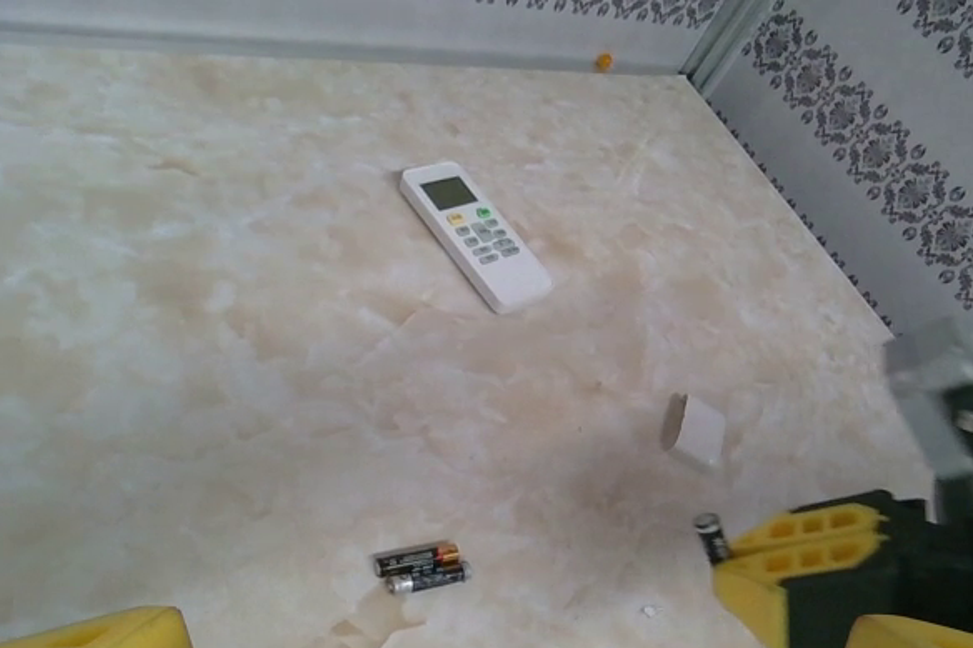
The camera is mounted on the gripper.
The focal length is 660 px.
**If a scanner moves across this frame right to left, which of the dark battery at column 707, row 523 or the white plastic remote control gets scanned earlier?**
the dark battery

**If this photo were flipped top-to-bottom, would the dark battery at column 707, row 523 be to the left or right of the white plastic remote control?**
right

